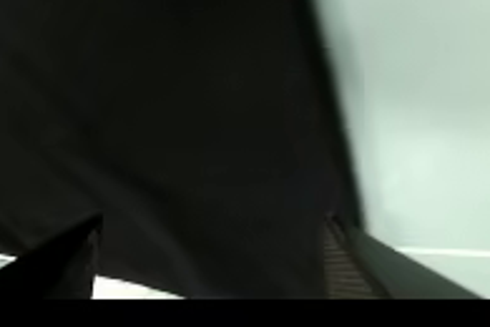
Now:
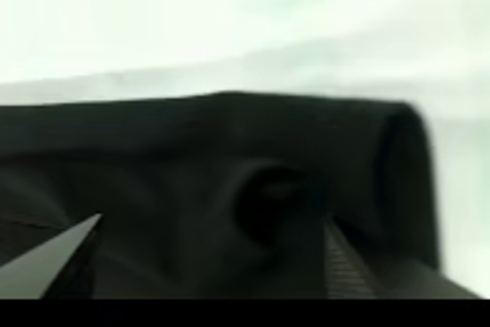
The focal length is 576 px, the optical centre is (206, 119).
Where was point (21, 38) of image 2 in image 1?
out of view
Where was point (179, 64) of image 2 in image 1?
out of view
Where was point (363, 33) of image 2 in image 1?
out of view
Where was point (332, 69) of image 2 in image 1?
out of view
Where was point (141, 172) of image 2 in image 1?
out of view
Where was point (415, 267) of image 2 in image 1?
on the gripper
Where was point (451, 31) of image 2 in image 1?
out of view
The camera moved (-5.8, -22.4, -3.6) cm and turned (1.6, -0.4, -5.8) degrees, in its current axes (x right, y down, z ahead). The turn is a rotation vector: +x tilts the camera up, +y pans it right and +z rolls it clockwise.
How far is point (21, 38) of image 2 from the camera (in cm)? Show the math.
In image 1: out of view, so can't triangulate
Depth: about 33.0 cm
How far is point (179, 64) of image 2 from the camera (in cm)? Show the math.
In image 1: out of view, so can't triangulate
Depth: about 25.1 cm
